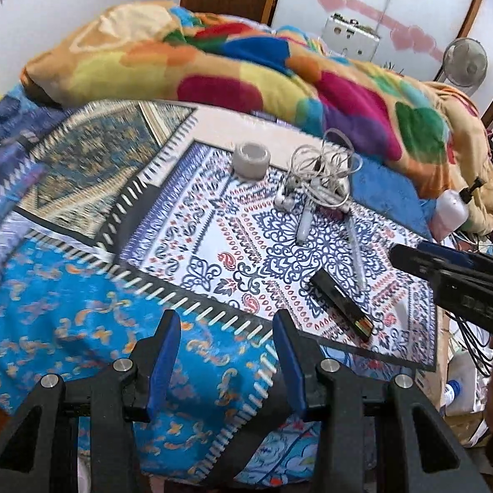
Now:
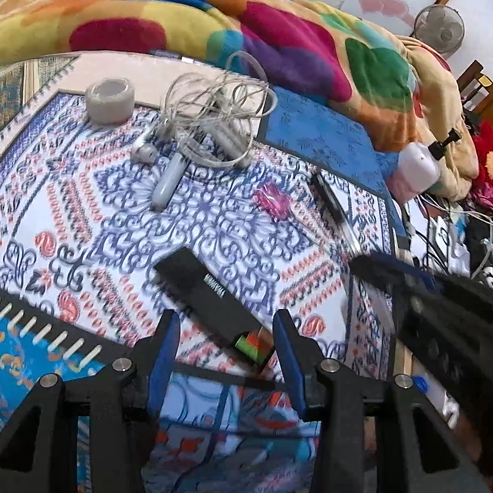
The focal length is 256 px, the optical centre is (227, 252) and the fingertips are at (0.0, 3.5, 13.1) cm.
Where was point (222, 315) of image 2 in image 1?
[348, 309]
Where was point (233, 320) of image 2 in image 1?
[353, 311]
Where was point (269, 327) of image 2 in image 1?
[368, 318]
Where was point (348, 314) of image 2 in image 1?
[408, 313]
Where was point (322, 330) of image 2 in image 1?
[394, 322]
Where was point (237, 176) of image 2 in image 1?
[341, 224]
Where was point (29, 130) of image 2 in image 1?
[181, 170]
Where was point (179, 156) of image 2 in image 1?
[309, 209]
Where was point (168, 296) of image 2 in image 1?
[314, 298]
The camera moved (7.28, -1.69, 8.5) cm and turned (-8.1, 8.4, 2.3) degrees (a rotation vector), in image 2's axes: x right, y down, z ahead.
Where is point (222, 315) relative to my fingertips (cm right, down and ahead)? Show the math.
In image 1: (348, 309)
Lens distortion: too large to triangulate
Estimated depth ≈ 12.6 cm
Right of the camera = (x − centre x) × depth ÷ focal length = (222 − 227) × 12.6 ÷ 256 = -0.2 cm
Down from the camera = (y − centre y) × depth ÷ focal length = (315 − 252) × 12.6 ÷ 256 = 3.1 cm
From the fingertips = (right, down, depth) − fingertips = (-0.2, 3.1, 12.6) − (0.0, 3.5, 13.1) = (-0.2, -0.4, -0.5) cm
If I closed now, would that point be between the fingertips? yes
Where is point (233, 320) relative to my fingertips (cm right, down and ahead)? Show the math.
In image 1: (353, 311)
Lens distortion: too large to triangulate
Estimated depth ≈ 12.6 cm
Right of the camera = (x − centre x) × depth ÷ focal length = (233 − 227) × 12.6 ÷ 256 = 0.3 cm
Down from the camera = (y − centre y) × depth ÷ focal length = (320 − 252) × 12.6 ÷ 256 = 3.3 cm
From the fingertips = (right, down, depth) − fingertips = (0.3, 3.3, 12.6) − (0.0, 3.5, 13.1) = (0.3, -0.2, -0.5) cm
If I closed now, would that point be between the fingertips? yes
